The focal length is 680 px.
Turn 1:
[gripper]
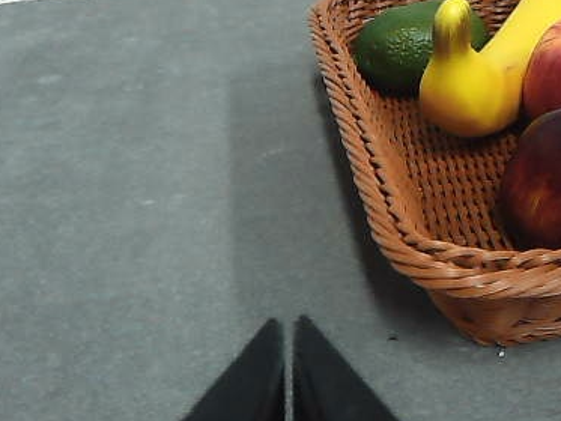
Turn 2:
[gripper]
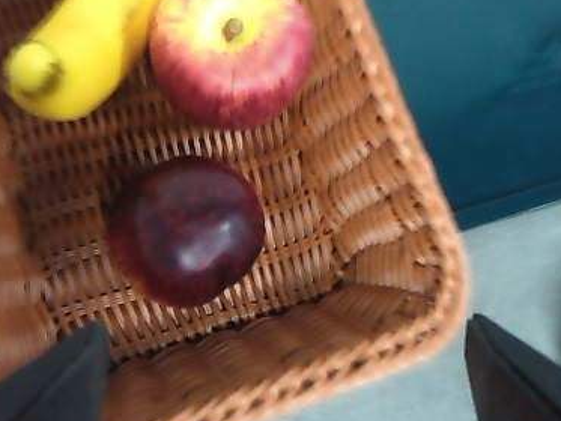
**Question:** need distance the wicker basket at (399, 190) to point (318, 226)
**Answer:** 5.2 centimeters

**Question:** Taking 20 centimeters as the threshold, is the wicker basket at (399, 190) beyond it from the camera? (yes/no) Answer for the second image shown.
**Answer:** Yes

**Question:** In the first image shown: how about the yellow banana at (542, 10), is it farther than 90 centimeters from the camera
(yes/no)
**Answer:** No

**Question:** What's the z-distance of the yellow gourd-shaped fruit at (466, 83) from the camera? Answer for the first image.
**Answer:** Somewhere near 32.1 centimeters.

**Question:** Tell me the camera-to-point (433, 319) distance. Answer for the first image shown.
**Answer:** The camera is 28.8 centimeters from point (433, 319).

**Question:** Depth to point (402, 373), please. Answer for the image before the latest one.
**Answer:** It's 26.7 centimeters away.

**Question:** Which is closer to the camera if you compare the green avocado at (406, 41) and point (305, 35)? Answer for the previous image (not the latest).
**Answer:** The closer one is the green avocado at (406, 41).

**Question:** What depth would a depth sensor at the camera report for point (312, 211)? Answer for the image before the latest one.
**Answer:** About 35.7 centimeters from the camera.

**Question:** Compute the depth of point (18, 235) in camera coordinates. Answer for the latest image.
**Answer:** I'd say 29.1 centimeters.

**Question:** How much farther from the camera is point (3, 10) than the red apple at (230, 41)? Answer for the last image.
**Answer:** Around 5.1 centimeters, I think.

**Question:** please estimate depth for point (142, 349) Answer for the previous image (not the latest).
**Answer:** Its depth is about 29.0 centimeters.

